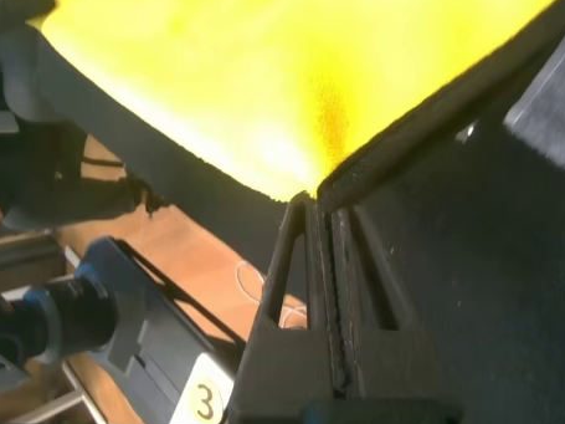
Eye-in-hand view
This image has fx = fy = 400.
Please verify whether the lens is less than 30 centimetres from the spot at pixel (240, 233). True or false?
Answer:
false
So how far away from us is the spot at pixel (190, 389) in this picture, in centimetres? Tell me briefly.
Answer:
Looking through the camera, the spot at pixel (190, 389) is about 39.2 centimetres away.
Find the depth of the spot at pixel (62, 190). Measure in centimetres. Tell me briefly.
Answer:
In camera coordinates, the spot at pixel (62, 190) has a depth of 112.6 centimetres.
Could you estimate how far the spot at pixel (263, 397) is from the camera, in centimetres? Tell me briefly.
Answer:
The z-distance from the camera to the spot at pixel (263, 397) is 8.1 centimetres.
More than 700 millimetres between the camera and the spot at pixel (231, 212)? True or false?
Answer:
false
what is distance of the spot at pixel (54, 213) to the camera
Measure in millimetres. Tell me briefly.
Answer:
The range from the camera to the spot at pixel (54, 213) is 1105 millimetres.
